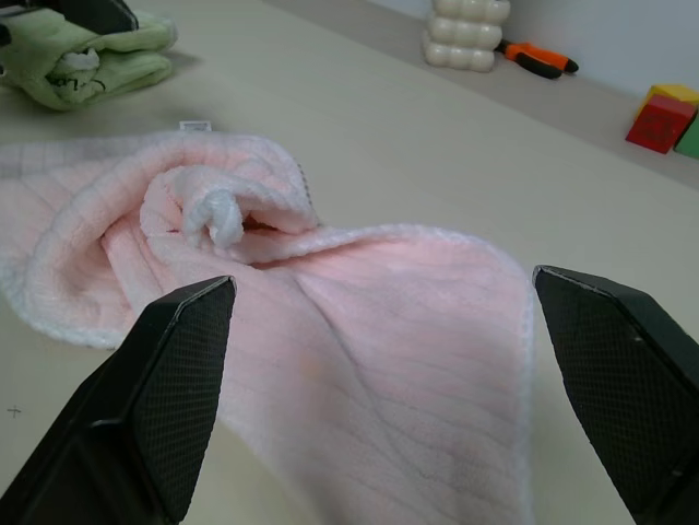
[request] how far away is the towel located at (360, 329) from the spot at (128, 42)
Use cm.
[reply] 34.7
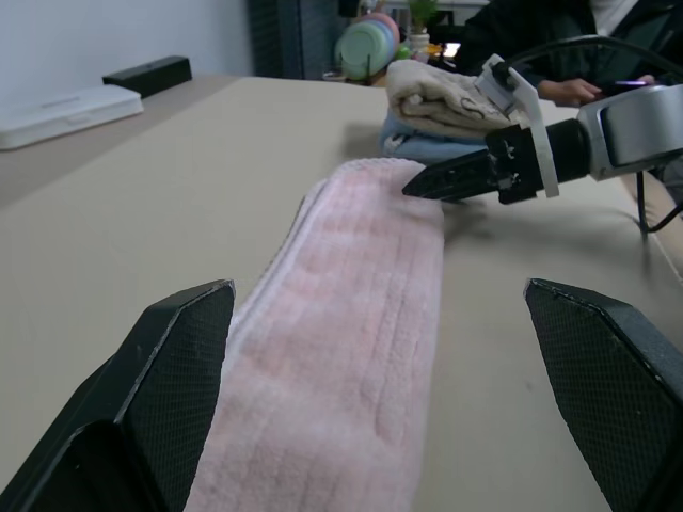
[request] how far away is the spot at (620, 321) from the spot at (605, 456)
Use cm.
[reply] 2.3
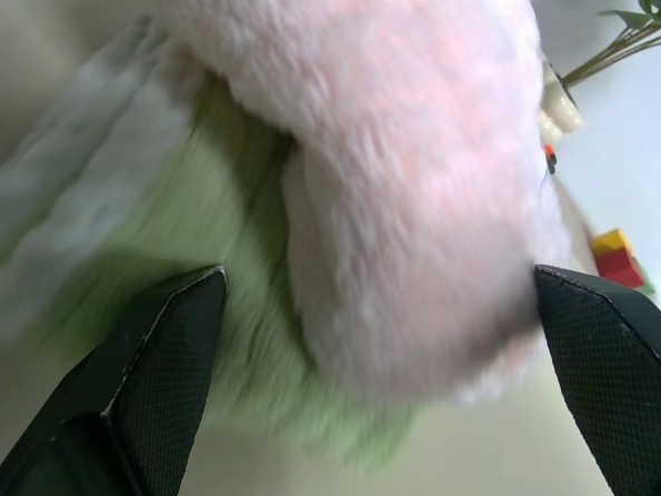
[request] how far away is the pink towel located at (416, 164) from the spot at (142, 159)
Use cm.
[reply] 5.4
